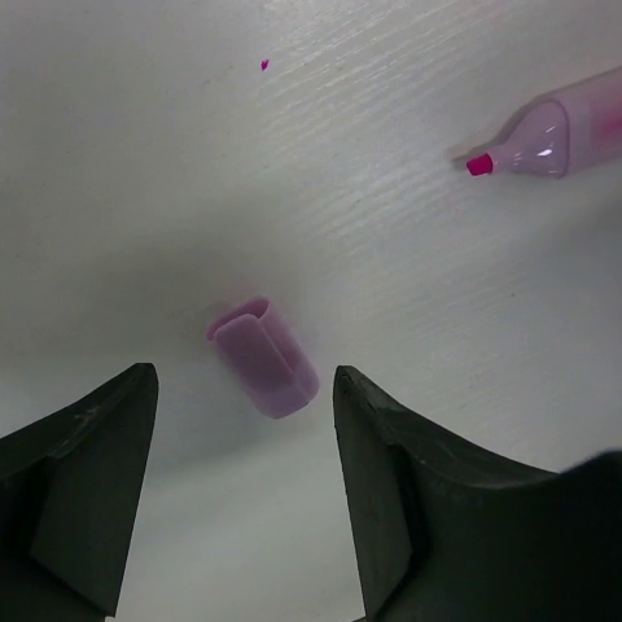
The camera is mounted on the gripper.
Suppose the planner mirrors the frame horizontally. Which side, right or left, holds the lilac-pink highlighter seen at (x=617, y=113)?
Left
Rotating the picture 90 degrees counterclockwise, which would sit farther left, the pink cap seen at (x=252, y=337) or the lilac-pink highlighter seen at (x=617, y=113)?
The lilac-pink highlighter
If the lilac-pink highlighter seen at (x=617, y=113) were nudged slightly to the right from the camera's view, would the lilac-pink highlighter seen at (x=617, y=113) and the pink cap seen at (x=252, y=337) end up closer together or further apart?
Further apart
